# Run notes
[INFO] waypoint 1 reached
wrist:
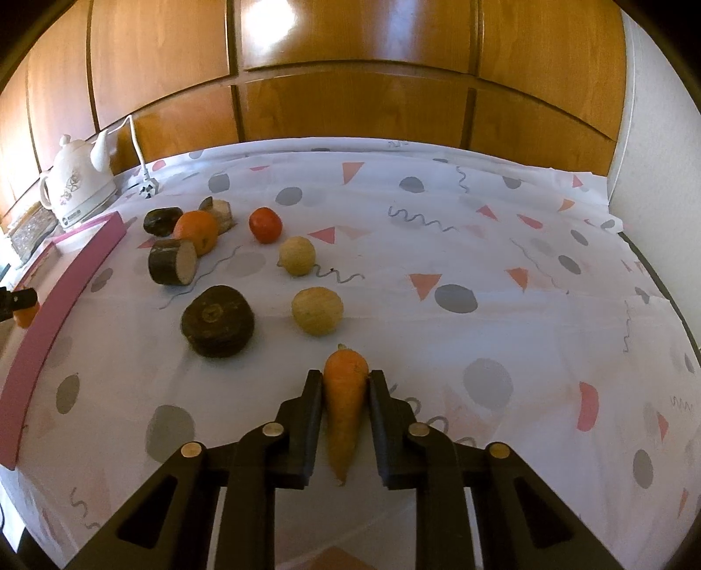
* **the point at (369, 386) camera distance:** 10.9 cm
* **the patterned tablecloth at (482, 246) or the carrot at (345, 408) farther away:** the patterned tablecloth
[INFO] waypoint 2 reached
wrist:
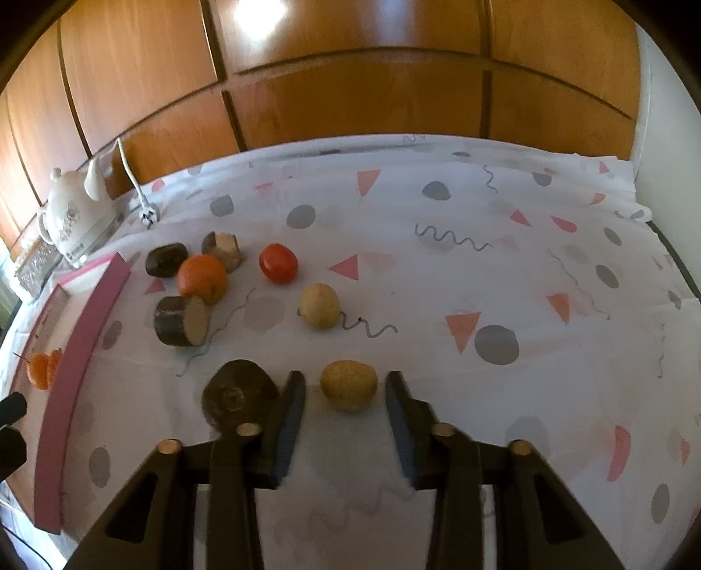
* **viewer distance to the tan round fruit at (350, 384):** 12.0 cm
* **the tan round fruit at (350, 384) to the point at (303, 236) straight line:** 15.3 cm
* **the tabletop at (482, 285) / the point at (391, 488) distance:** 14.3 cm
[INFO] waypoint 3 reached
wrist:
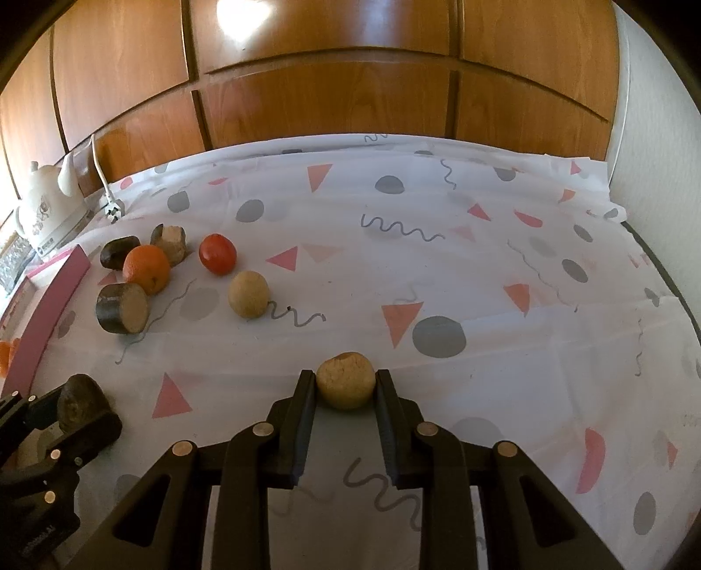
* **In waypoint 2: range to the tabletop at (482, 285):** 17.3 cm
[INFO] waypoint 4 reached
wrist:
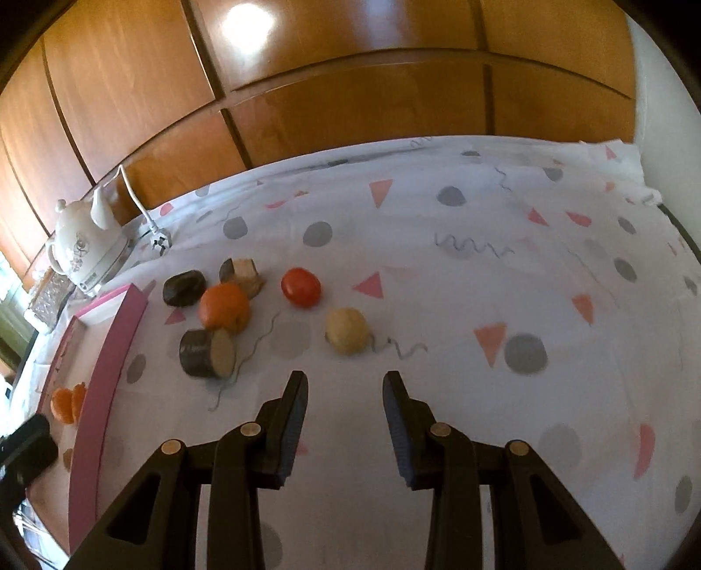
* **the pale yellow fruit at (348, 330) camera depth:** 15.6 cm
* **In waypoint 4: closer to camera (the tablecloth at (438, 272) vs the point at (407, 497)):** the point at (407, 497)
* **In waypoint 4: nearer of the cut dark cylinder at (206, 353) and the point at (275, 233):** the cut dark cylinder at (206, 353)
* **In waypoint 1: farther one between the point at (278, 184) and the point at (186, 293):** the point at (278, 184)
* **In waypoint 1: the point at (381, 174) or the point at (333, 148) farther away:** the point at (333, 148)
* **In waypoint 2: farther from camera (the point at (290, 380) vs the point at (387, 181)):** the point at (387, 181)
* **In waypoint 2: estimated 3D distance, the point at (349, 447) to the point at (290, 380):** 4.6 cm
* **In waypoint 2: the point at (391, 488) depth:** 10.2 cm
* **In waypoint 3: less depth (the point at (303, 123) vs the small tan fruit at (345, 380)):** the small tan fruit at (345, 380)
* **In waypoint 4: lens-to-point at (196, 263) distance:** 26.1 cm
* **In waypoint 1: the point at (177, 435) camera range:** 10.1 cm
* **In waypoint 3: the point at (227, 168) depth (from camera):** 31.5 cm
